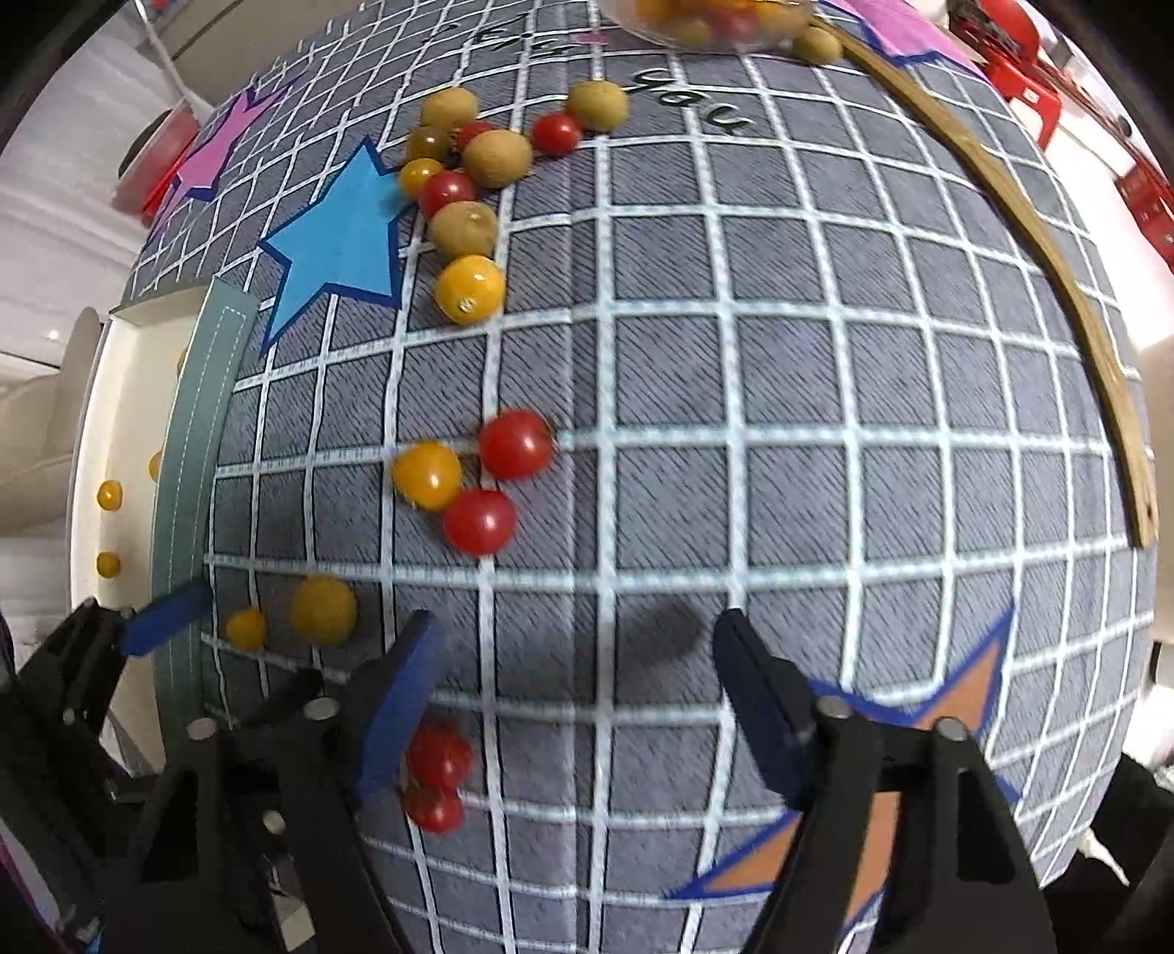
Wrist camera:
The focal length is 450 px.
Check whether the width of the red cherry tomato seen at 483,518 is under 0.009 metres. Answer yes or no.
no
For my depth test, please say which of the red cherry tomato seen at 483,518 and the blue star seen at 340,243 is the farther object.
The blue star is further away.
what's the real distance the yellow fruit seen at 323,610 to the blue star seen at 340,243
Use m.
It's about 0.166 metres.
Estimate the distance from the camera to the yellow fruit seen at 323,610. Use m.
0.135 metres.
